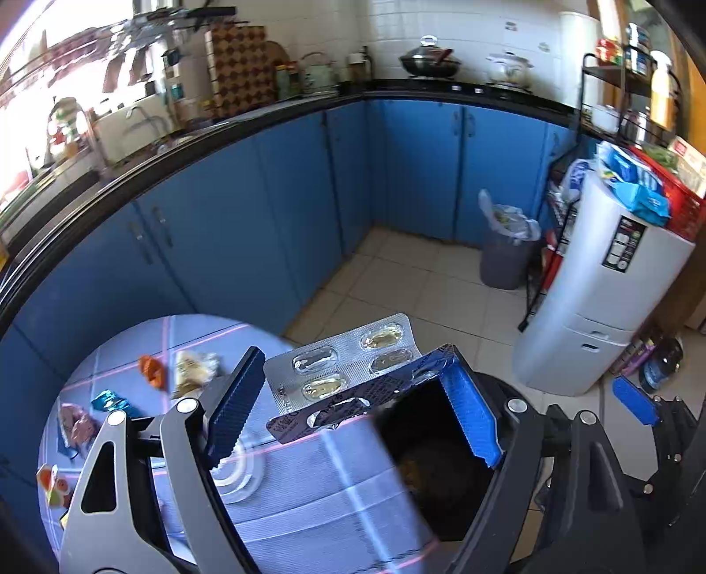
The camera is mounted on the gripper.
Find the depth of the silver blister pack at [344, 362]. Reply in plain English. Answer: The depth is 0.119 m.
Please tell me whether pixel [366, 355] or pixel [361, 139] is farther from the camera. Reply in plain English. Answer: Pixel [361, 139].
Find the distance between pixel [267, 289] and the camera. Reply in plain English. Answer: The depth is 0.864 m.
